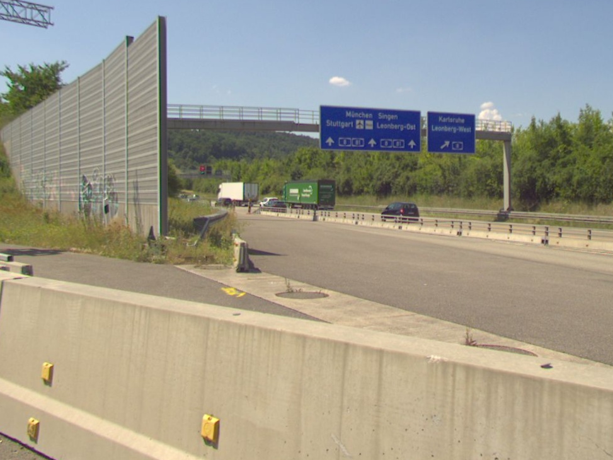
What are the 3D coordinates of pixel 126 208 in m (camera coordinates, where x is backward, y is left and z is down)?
(-19.63, 5.39, -0.67)

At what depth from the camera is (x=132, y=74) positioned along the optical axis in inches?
730

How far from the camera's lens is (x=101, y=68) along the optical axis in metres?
23.2

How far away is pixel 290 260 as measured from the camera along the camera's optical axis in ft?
48.9

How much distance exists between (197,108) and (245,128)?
3.79 meters

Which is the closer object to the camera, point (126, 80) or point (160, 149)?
point (160, 149)

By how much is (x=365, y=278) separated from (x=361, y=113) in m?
40.8

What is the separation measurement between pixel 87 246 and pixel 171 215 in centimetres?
249

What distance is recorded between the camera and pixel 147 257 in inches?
558

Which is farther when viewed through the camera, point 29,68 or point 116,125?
point 29,68

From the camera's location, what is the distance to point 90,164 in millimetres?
24929

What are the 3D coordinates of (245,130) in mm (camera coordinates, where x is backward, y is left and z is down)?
(-48241, 4582, -7400)

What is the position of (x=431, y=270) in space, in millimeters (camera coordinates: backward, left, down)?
(-13391, -2695, 833)

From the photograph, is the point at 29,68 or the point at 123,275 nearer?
the point at 123,275

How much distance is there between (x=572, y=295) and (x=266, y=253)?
356 inches

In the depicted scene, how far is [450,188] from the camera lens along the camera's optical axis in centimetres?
7152

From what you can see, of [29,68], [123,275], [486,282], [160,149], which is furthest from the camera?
[29,68]

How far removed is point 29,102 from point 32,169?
22.6 meters

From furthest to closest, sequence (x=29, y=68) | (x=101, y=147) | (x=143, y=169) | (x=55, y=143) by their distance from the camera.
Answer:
(x=29, y=68), (x=55, y=143), (x=101, y=147), (x=143, y=169)

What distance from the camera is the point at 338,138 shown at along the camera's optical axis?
1981 inches

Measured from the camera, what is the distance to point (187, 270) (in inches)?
492

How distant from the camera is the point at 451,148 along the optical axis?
177 ft

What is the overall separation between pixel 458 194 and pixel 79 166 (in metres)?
50.7
